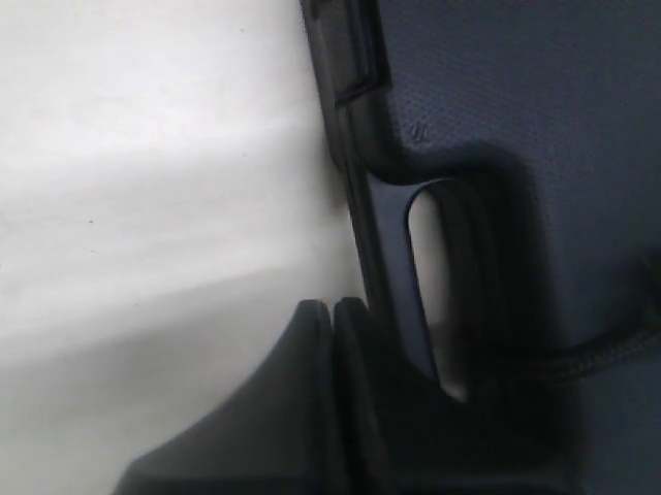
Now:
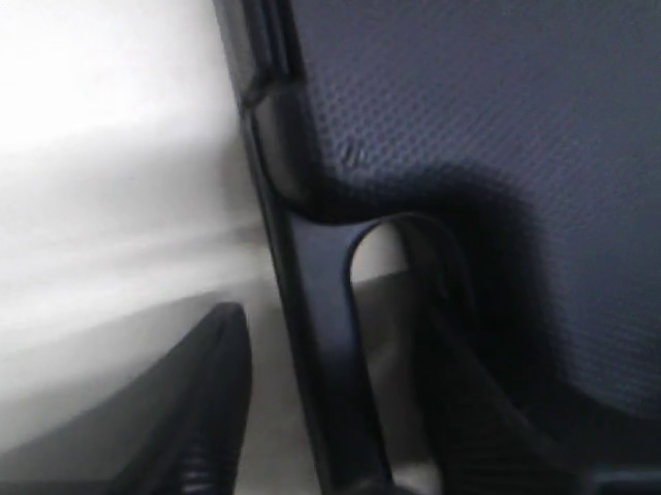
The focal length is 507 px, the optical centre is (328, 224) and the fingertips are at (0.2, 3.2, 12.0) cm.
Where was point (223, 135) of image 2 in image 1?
[313, 130]
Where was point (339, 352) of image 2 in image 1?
[402, 278]
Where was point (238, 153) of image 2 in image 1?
[322, 144]
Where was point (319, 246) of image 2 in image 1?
[389, 200]
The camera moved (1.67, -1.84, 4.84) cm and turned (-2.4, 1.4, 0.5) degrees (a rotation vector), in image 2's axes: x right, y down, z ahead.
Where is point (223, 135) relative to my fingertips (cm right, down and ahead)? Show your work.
In image 1: (313, 130)
Lens distortion: small
With the camera's turn undone = (313, 130) rotated by (2.4, -1.4, -0.5) degrees = (299, 108)
Shift in x = 299 - 223 = 76 px
Pixels from centre = 299 - 328 = -29 px
Depth = (focal length * move right - pixels from centre * move ahead) / shift = (507 * 1.67 - (-29) * 4.84) / 76 = (846.69 - (-140.36)) / 76 = 987.05 / 76 = 13.0 cm
Right of the camera = (x - centre x) * depth / focal length = (223 - 328) * 13.0 / 507 = -2.7 cm
Down from the camera = (y - centre y) * depth / focal length = (135 - 224) * 13.0 / 507 = -2.3 cm
Offset = (right, down, depth) - fingertips = (-2.7, -2.3, 13.0) - (0.2, 3.2, 12.0) = (-2.9, -5.5, 1.0) cm
Between the fingers? no
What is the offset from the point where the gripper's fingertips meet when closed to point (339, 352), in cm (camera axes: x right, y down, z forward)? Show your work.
In image 1: (402, 278)
Lens distortion: small
With the camera's turn undone = (402, 278) rotated by (2.4, -1.4, -0.5) degrees = (390, 256)
Shift in y = 256 - 352 = -96 px
Pixels from centre = 256 - 224 = 32 px
Depth = (focal length * move down - pixels from centre * move ahead) / shift = (507 * (-1.84) - 32 * 4.84) / (-96) = (-932.88 - 154.88) / (-96) = -1087.76 / (-96) = 11.3 cm
Right of the camera = (x - centre x) * depth / focal length = (339 - 328) * 11.3 / 507 = 0.2 cm
Down from the camera = (y - centre y) * depth / focal length = (352 - 224) * 11.3 / 507 = 2.9 cm
Offset = (right, down, depth) - fingertips = (0.2, 2.9, 11.3) - (0.2, 3.2, 12.0) = (0.0, -0.3, -0.7) cm
Between the fingers? yes
